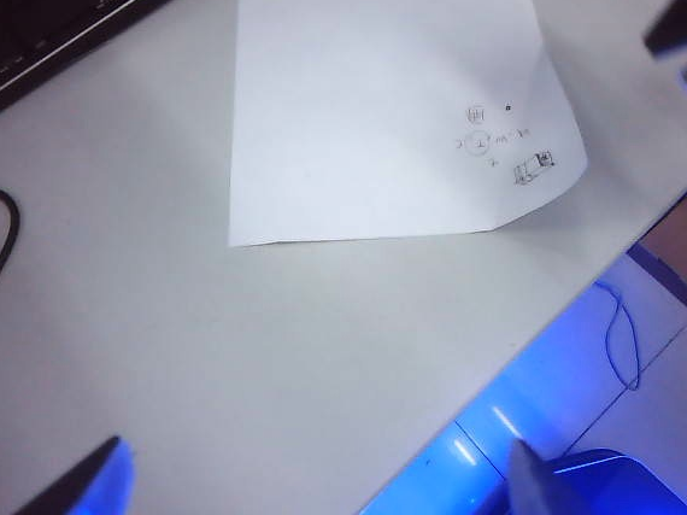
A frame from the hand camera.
(1) Does the hand's line of travel pass the paper at [371, 94] at a distance of 1.3 in or less?
Solution: yes
(2) Report the distance the paper at [371, 94] lies ahead of the fingertips along the gripper's heading. [inches] Roughly is fine. Use a full sentence.
Solution: The approach-axis offset between the TCP and the paper at [371, 94] is 11 in.
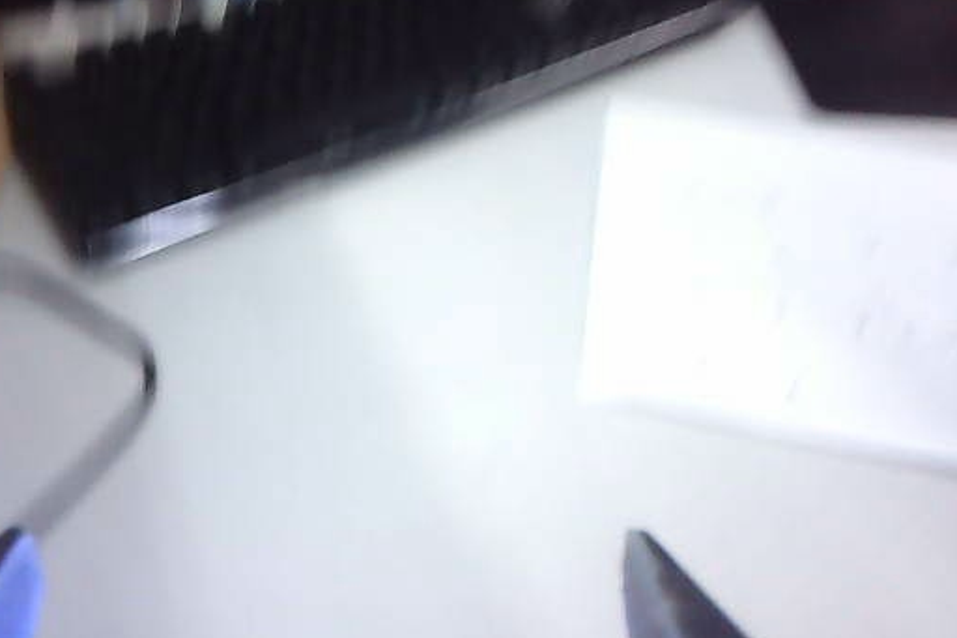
(3) Report the distance the paper at [784, 287] lies ahead of the fingertips along the gripper's heading. [inches] Roughly is fine. Use a full sentence.
Solution: The approach-axis offset between the TCP and the paper at [784, 287] is 10 in.
